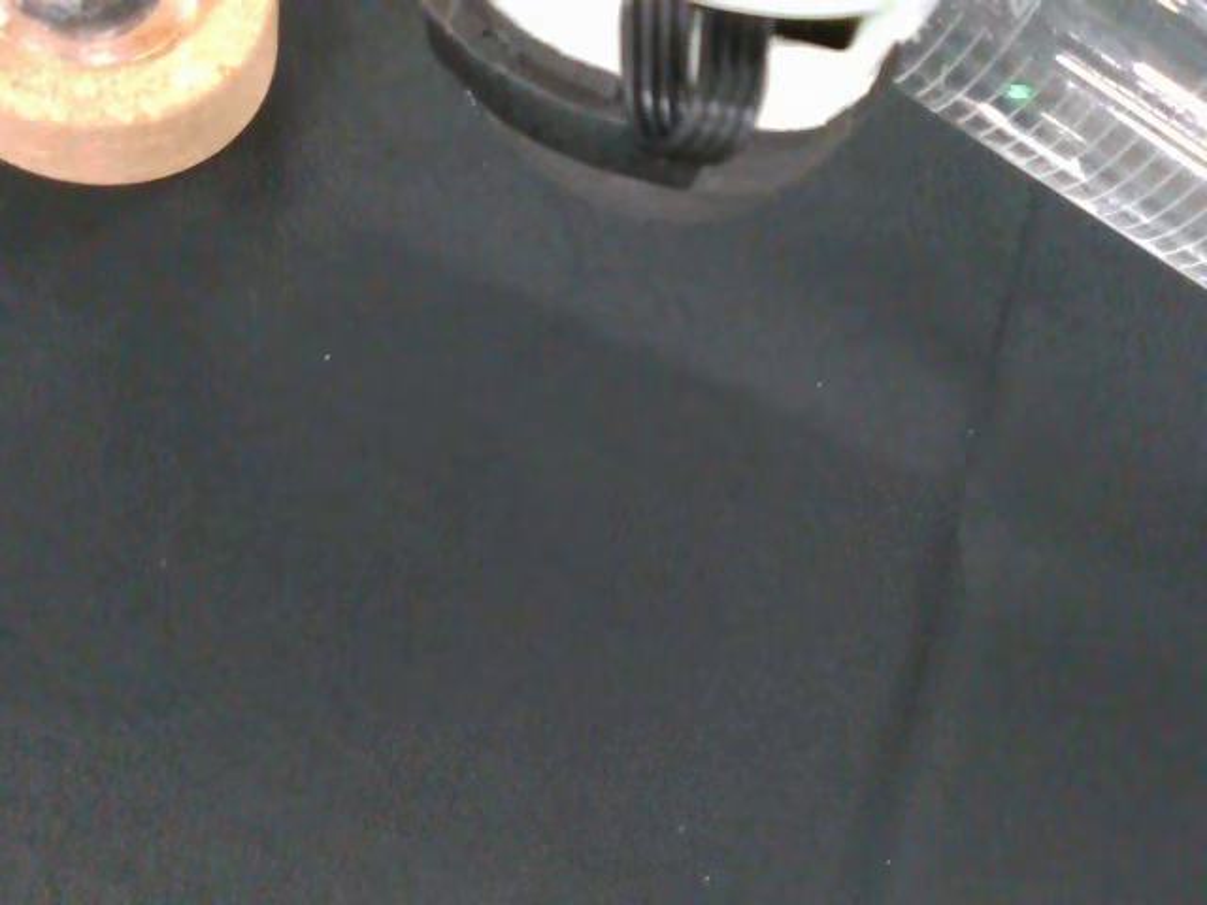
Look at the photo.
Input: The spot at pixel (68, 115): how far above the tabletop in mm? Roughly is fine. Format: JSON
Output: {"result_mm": 30}
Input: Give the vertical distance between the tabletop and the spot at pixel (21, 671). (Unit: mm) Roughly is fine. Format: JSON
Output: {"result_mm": 0}
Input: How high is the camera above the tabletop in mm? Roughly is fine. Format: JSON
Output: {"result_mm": 266}
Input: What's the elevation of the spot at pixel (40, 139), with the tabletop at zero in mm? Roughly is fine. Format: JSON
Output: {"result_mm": 21}
